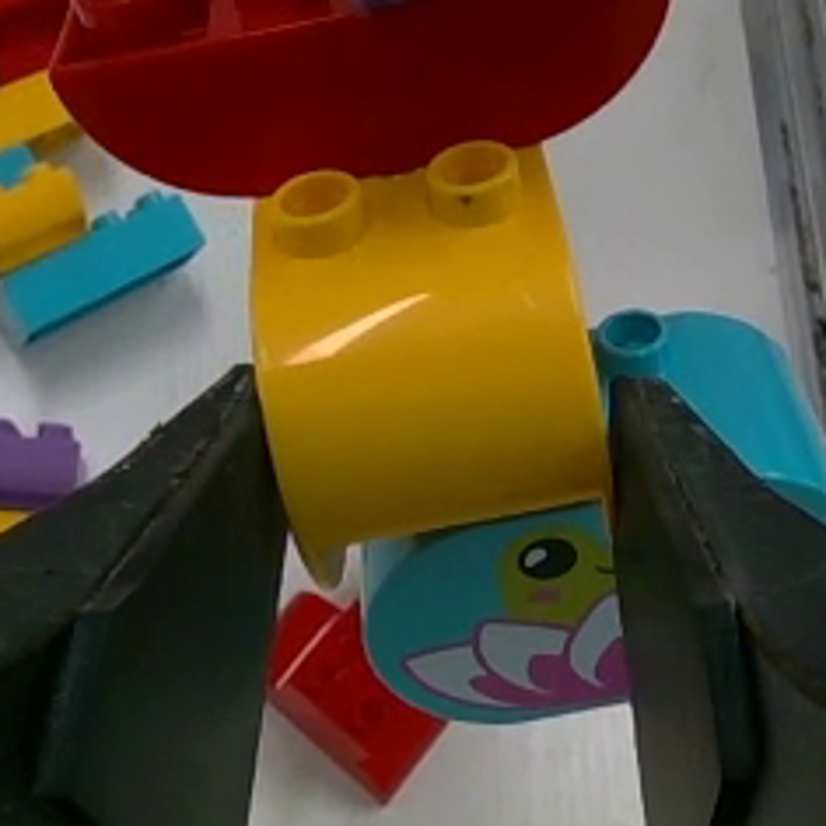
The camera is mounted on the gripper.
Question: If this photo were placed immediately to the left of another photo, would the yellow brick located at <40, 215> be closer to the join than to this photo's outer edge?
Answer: no

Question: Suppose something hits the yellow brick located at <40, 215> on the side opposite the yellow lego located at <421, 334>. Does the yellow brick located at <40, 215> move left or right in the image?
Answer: right

